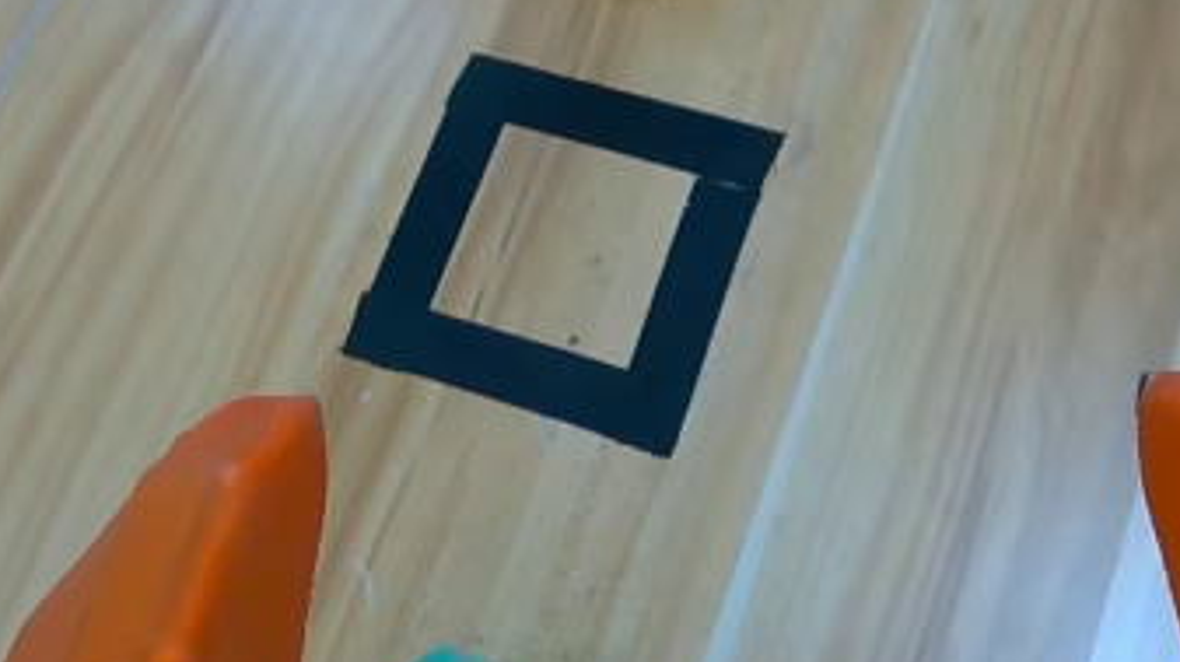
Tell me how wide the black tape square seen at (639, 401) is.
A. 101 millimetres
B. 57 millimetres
A

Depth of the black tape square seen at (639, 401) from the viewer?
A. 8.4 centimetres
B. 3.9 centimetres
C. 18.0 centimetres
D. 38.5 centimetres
D

